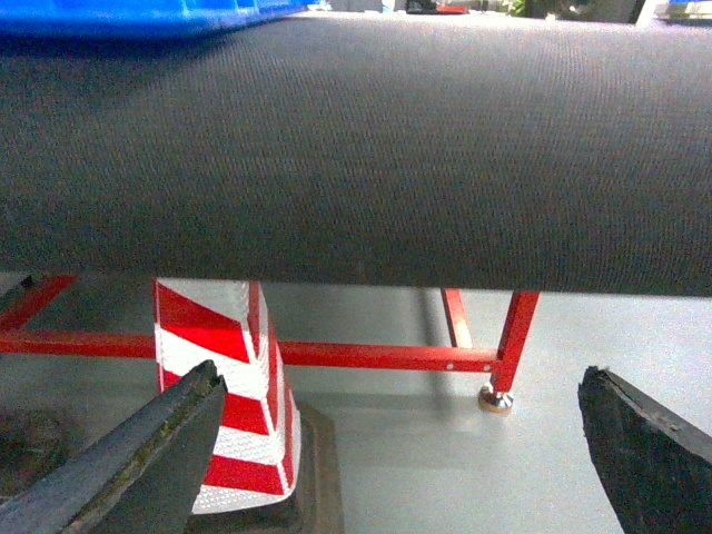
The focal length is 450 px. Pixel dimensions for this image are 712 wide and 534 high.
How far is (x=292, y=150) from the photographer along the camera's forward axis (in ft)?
0.442

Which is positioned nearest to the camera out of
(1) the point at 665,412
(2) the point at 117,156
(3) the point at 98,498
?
(3) the point at 98,498

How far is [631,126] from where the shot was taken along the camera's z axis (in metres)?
0.142

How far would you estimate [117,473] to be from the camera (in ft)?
0.218

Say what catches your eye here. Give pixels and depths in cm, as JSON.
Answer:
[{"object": "box", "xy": [135, 17], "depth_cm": 12.4}]

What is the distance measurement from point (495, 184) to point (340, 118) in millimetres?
52

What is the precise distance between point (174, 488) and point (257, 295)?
1.889ft

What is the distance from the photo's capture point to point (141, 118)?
13.5 cm

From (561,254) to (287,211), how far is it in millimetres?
90

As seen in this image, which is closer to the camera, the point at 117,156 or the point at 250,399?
the point at 117,156

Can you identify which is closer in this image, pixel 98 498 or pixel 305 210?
pixel 98 498

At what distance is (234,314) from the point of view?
58.9cm

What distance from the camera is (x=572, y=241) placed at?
0.470 feet

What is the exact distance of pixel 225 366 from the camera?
24.32 inches

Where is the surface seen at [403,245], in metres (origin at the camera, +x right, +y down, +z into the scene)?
(0.013, -0.010, 0.143)

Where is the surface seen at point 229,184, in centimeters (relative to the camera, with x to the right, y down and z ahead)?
(-4.1, -2.8, 13.6)

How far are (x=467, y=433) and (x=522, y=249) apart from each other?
0.865 metres

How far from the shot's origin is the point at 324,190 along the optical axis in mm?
136
